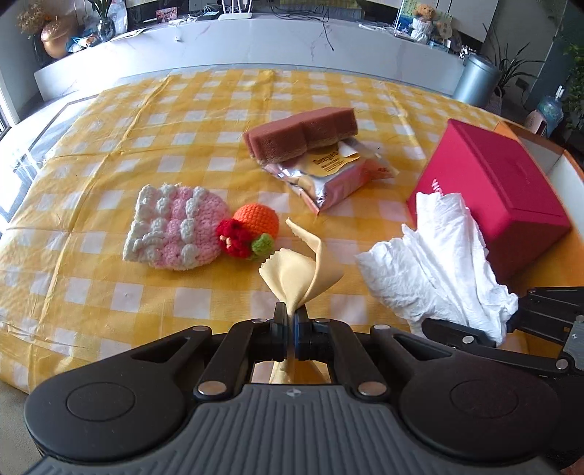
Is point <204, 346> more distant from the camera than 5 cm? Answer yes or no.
Yes.
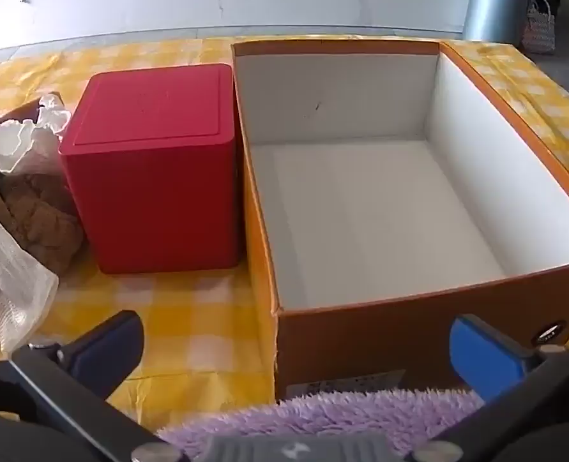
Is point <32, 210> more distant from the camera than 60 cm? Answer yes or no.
No.
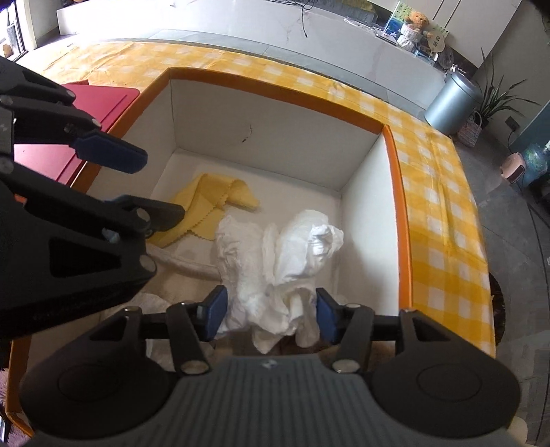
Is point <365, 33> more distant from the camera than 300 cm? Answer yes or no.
No.
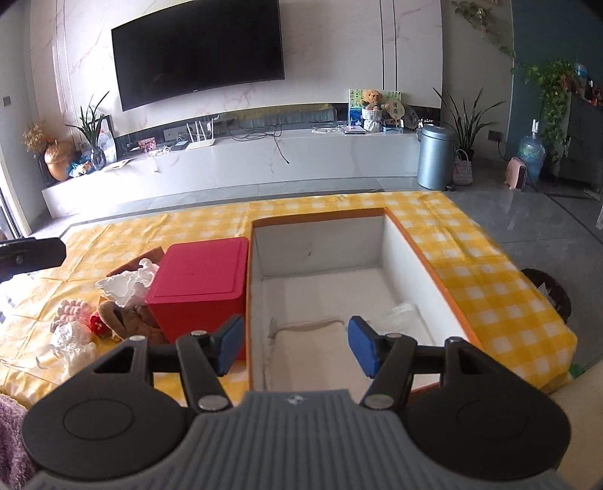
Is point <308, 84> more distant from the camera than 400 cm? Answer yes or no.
No.
